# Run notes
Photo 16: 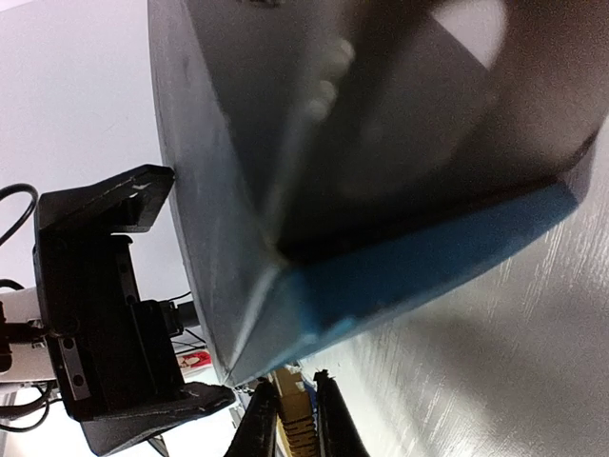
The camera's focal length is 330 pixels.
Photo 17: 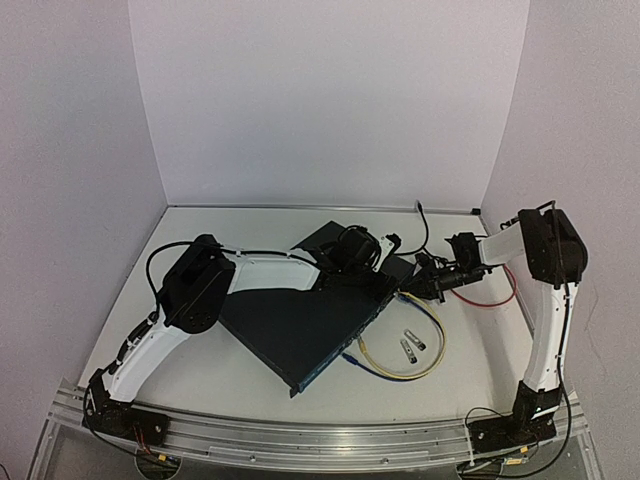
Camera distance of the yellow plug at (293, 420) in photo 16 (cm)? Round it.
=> That's 8 cm.
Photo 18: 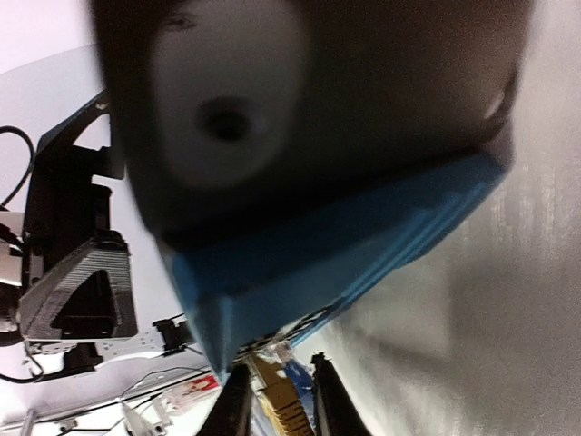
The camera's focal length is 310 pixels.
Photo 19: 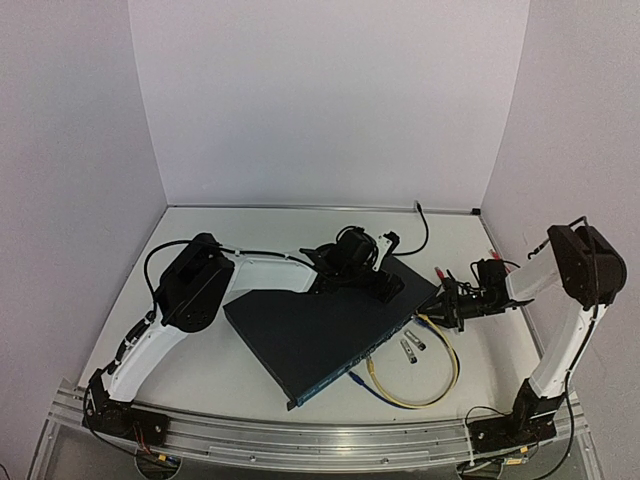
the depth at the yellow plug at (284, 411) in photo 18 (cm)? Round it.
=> Roughly 8 cm from the viewpoint.
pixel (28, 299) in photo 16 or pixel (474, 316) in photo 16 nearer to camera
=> Pixel (474, 316) in photo 16 is nearer the lens.
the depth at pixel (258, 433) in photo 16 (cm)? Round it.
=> It's roughly 6 cm from the lens.
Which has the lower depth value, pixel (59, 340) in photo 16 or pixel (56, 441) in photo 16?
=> Pixel (59, 340) in photo 16, by the look of it.
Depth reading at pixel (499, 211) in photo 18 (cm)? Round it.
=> The depth is 4 cm.
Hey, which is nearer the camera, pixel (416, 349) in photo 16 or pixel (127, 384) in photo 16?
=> Pixel (416, 349) in photo 16 sits closer.
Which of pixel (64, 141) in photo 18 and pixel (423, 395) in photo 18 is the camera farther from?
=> It's pixel (64, 141) in photo 18.
